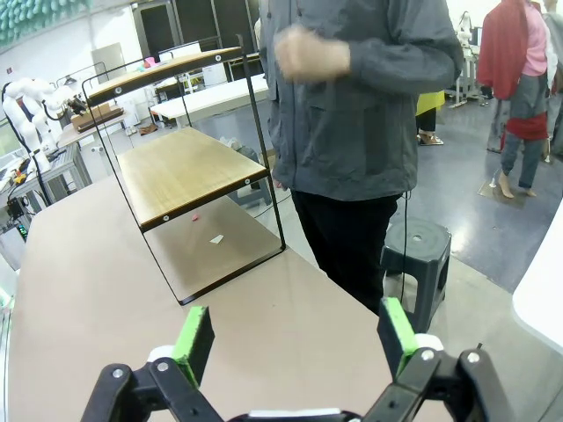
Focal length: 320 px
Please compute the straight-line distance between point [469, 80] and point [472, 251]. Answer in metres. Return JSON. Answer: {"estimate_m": 3.41}
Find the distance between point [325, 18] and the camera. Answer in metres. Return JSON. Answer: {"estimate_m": 0.49}
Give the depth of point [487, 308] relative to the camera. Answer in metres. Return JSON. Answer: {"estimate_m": 1.19}
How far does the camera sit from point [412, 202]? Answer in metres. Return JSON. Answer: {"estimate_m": 1.99}
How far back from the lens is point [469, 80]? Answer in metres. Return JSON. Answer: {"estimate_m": 3.64}
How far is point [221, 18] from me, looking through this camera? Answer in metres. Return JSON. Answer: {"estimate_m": 6.30}
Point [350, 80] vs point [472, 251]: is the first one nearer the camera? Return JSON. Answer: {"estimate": true}
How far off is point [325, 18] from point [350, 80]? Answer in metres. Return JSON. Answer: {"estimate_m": 0.13}
